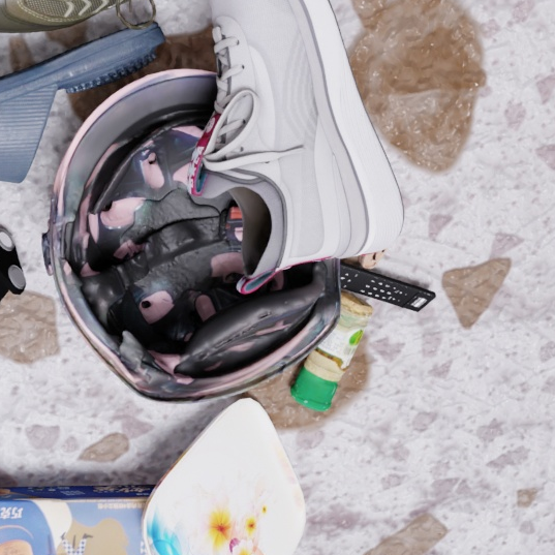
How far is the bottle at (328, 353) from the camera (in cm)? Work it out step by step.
Opposite edges: (359, 297), (304, 407)
Physical size: about 11.6 cm
Size in pixels = sqrt((359 - 304)^2 + (407 - 297)^2) = 123 px
Focal length: about 950 px
Depth = focal length * physical size / size in pixels = 950 * 11.6 / 123 = 89.6 cm
